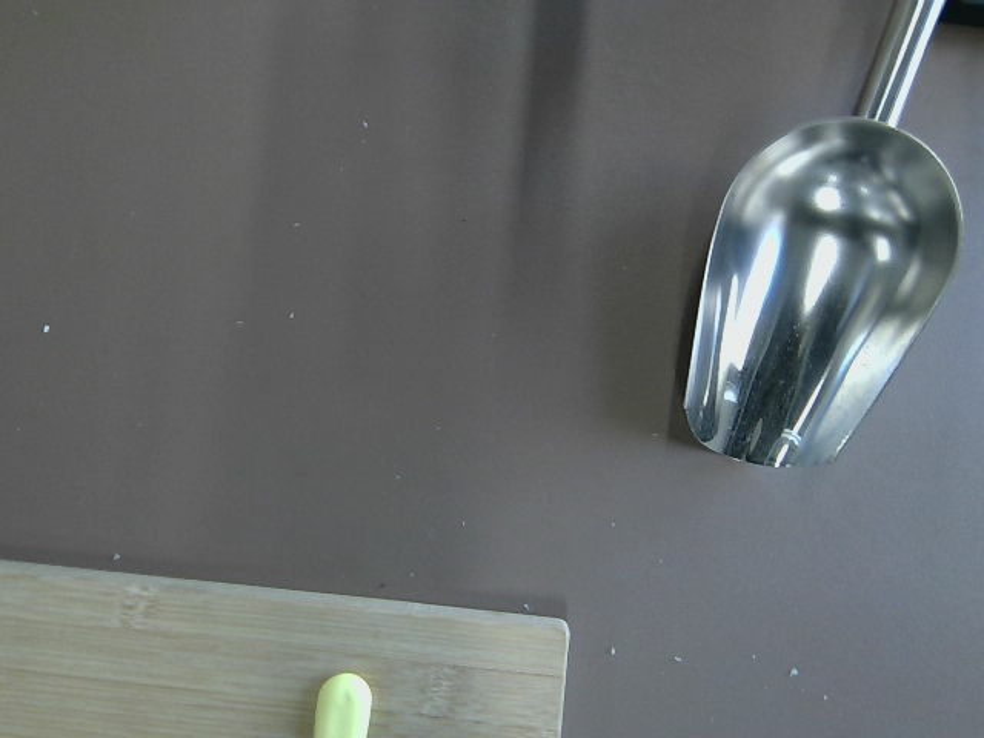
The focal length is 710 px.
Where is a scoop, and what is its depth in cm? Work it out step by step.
Location: (817, 292)
Endpoints: (738, 172), (941, 294)
Span in the image = √((941 − 738)² + (294 − 172)²) = 237 px
Real span ≈ 9.7 cm
Depth = focal length × real span / span in the image = 710 × 9.7 / 237 = 29.1 cm
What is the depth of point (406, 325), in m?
0.33
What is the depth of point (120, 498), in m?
0.33
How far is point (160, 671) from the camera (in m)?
0.30
